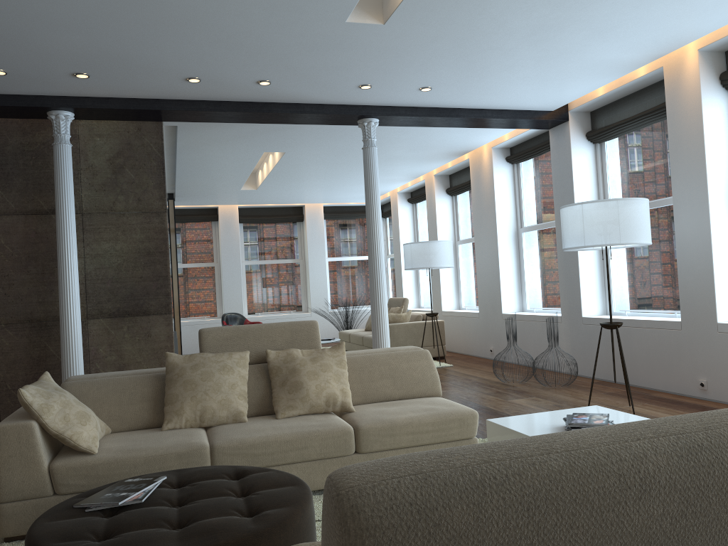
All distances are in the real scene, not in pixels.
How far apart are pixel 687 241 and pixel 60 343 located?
18.6 feet

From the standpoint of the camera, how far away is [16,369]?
19.0 feet

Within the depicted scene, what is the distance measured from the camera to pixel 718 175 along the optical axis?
538cm

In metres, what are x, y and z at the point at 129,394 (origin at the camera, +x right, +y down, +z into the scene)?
(-1.39, 0.72, 3.74)

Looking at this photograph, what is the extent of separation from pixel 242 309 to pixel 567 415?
387 inches

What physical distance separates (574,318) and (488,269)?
6.83ft

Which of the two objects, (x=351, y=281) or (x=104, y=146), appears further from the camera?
(x=351, y=281)

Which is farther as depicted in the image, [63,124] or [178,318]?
[178,318]

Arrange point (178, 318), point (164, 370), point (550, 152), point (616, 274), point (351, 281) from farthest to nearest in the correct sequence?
point (351, 281), point (178, 318), point (550, 152), point (616, 274), point (164, 370)

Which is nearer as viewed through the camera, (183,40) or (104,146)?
(183,40)

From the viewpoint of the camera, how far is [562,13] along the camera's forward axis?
4.46m

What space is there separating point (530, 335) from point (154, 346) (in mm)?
4617

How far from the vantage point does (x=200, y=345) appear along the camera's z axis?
4.01 meters

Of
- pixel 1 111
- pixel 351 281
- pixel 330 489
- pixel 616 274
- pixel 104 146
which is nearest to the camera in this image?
pixel 330 489

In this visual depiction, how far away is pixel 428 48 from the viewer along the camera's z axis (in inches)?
196

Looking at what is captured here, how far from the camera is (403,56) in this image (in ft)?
16.8

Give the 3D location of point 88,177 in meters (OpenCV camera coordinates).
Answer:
(-2.63, -0.91, 6.02)

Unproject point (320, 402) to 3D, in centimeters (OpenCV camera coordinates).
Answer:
(-26, 79, 382)

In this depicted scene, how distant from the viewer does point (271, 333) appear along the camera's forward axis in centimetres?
414

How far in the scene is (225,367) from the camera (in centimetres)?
382

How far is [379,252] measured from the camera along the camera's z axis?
21.4ft

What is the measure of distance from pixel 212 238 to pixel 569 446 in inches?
515

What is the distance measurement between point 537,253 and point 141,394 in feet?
19.8
